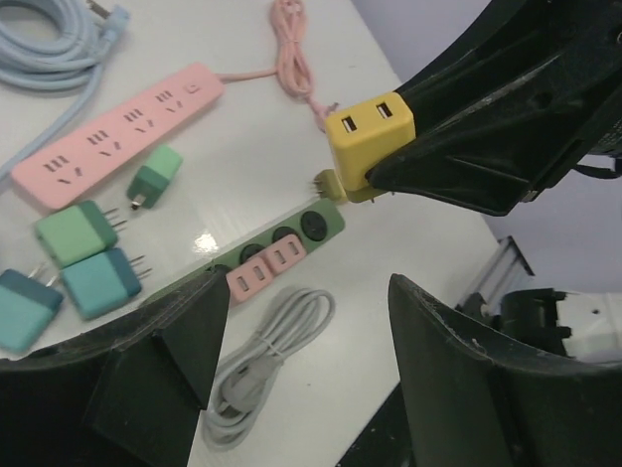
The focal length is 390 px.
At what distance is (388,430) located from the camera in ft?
1.425

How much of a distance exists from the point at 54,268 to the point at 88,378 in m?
0.291

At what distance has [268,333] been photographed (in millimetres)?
372

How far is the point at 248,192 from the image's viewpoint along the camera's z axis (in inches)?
17.28

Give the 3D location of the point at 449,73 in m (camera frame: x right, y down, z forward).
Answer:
(0.070, -0.081, 0.195)

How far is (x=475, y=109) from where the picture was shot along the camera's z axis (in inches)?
6.81

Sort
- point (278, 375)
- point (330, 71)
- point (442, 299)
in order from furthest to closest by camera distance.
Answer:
point (330, 71) > point (442, 299) > point (278, 375)

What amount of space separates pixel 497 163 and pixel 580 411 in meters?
0.168

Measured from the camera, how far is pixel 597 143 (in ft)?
0.628

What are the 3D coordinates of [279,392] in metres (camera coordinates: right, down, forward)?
(-0.030, 0.155, 0.375)

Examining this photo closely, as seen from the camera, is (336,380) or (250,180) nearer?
(336,380)

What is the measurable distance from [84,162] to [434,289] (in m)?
0.471

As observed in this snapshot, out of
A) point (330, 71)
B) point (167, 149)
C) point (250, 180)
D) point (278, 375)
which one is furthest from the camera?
point (330, 71)

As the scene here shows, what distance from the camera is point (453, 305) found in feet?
1.930

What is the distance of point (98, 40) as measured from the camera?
373 mm

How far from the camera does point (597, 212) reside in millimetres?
647

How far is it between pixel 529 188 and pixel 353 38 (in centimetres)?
60.0

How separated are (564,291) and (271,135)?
39.9 cm

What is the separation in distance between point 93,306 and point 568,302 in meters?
0.482

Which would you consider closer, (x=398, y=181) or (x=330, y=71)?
(x=398, y=181)

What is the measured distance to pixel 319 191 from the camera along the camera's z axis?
1.642 ft

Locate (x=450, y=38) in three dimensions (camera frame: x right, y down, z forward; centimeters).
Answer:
(24.8, -34.6, 68.1)

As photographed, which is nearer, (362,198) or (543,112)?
(543,112)
